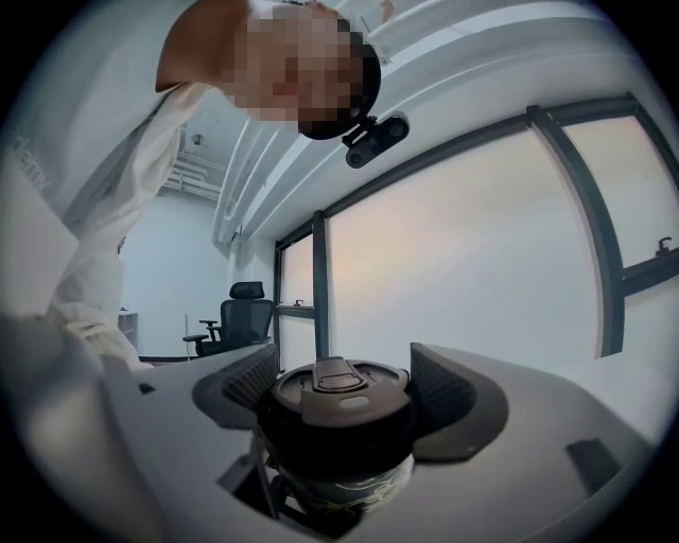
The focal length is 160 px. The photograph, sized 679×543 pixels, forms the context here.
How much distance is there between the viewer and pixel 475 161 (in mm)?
624

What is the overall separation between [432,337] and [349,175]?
115.5 centimetres

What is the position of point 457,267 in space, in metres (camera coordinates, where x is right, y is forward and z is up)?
(0.572, 0.689, -0.006)

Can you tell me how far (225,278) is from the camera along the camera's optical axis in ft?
8.026

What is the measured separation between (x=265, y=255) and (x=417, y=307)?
1.946 m

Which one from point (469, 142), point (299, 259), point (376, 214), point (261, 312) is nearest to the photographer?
point (469, 142)

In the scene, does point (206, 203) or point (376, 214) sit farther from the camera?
point (206, 203)

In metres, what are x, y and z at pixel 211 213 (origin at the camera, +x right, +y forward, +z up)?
(-2.344, 2.362, 0.956)

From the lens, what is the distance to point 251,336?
1279mm

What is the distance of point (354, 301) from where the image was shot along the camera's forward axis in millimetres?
1147

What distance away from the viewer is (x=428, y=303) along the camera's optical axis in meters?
0.777

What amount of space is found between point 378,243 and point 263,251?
5.397 ft

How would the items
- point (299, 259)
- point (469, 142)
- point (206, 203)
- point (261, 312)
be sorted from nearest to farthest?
point (469, 142) → point (261, 312) → point (299, 259) → point (206, 203)

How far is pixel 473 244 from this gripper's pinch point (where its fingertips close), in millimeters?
852

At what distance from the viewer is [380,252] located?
1.040 meters

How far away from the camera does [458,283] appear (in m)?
0.676

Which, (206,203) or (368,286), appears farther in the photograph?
(206,203)

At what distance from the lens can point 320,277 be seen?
1.374 meters

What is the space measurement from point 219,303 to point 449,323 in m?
3.096

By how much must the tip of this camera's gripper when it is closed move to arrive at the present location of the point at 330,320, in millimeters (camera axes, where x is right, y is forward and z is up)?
(-84, 1206, -406)

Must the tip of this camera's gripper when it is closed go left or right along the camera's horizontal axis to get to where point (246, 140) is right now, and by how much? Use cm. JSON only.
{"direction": "left", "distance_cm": 65.9}

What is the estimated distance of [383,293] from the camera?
986 mm

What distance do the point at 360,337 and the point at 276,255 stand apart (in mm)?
1623

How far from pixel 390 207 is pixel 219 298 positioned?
9.526ft

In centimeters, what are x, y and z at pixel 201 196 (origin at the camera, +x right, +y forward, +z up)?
(-254.9, 222.8, 127.1)

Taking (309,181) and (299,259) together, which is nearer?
(309,181)

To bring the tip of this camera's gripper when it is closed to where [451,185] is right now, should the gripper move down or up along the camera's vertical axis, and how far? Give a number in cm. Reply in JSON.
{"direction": "up", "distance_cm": 50.5}
